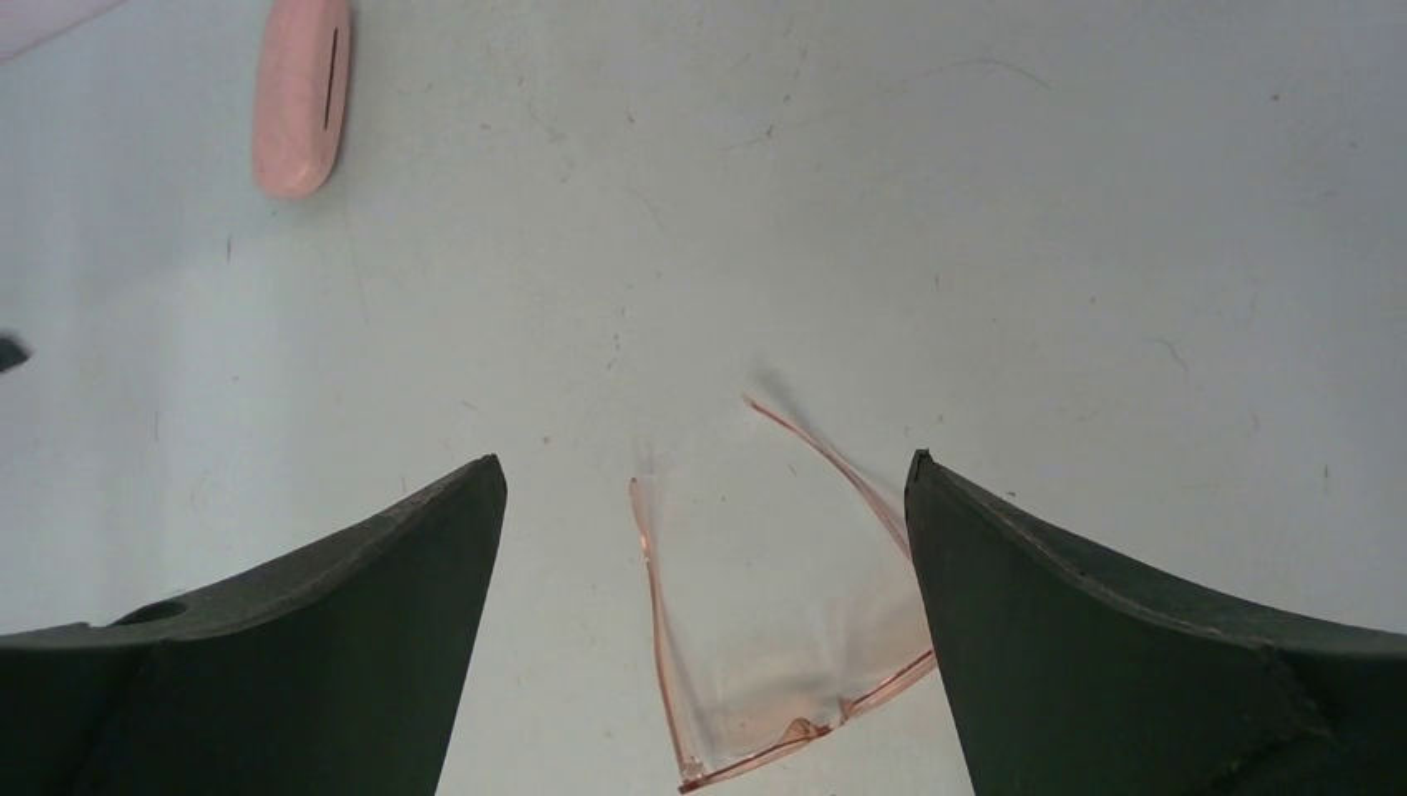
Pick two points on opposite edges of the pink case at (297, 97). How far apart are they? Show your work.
Physical size ~ 5.9 cm
Edge pixels: (256, 94), (345, 101)
Apparent size = sqrt((345 - 256)**2 + (101 - 94)**2) = 89 px
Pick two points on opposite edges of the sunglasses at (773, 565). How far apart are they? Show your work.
Physical size ~ 15.9 cm
Edge pixels: (743, 419), (811, 742)
Apparent size = sqrt((811 - 743)**2 + (742 - 419)**2) = 330 px
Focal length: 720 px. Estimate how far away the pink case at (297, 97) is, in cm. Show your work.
Distance from the camera = focal length * physical size / apparent size = 720 * 5.9 / 89 = 47.7 cm
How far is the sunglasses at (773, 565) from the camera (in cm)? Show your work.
Distance from the camera = focal length * physical size / apparent size = 720 * 15.9 / 330 = 34.7 cm
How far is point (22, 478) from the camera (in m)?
0.571
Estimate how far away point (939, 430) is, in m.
0.339
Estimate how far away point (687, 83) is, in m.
0.415
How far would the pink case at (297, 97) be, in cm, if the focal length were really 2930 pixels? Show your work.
Distance from the camera = focal length * physical size / apparent size = 2930 * 5.9 / 89 = 194.2 cm
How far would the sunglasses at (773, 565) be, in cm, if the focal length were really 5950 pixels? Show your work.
Distance from the camera = focal length * physical size / apparent size = 5950 * 15.9 / 330 = 286.7 cm
